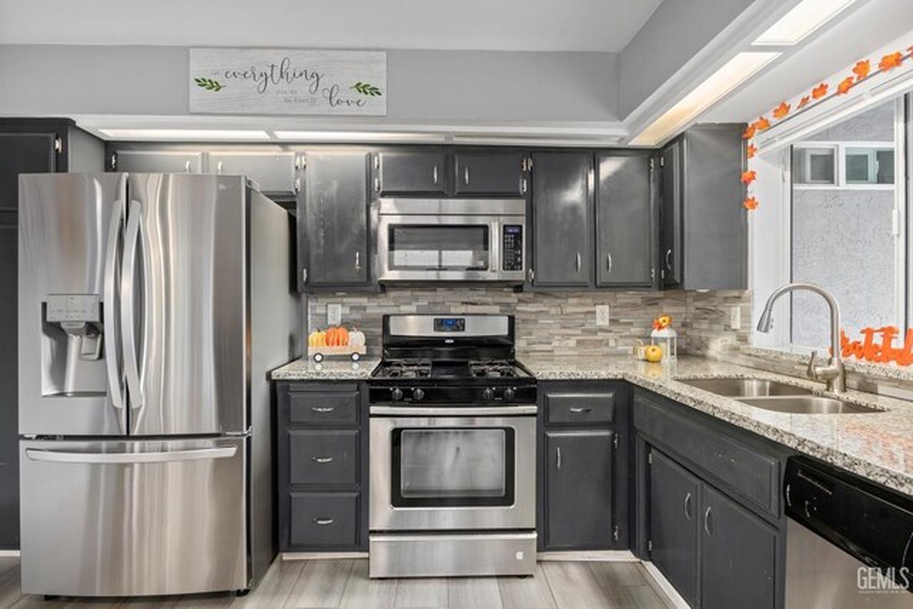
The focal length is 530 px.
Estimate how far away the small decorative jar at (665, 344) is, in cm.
295.1
